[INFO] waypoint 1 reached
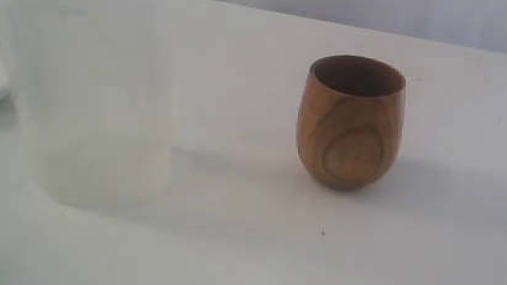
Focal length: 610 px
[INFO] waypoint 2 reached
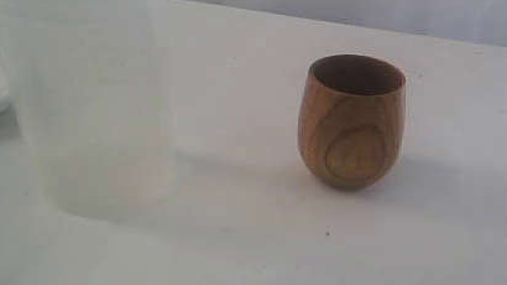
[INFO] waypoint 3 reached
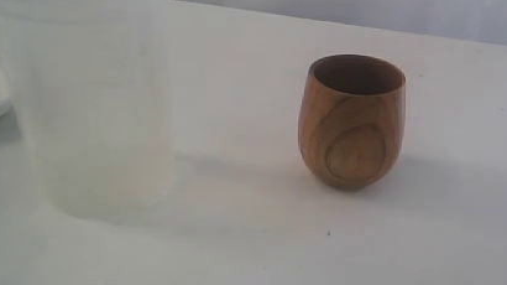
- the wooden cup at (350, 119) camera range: 388 mm
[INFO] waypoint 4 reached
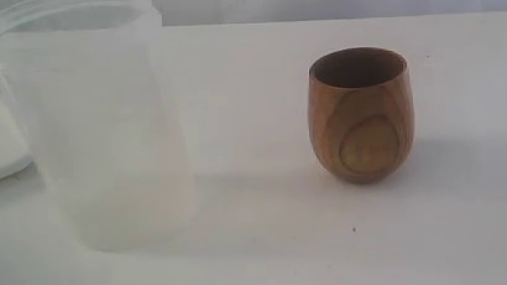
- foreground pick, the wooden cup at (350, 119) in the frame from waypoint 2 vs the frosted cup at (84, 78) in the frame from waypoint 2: the frosted cup
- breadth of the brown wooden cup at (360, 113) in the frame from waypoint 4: 78 mm
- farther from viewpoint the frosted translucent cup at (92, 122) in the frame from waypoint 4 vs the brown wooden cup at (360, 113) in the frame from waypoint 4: the brown wooden cup
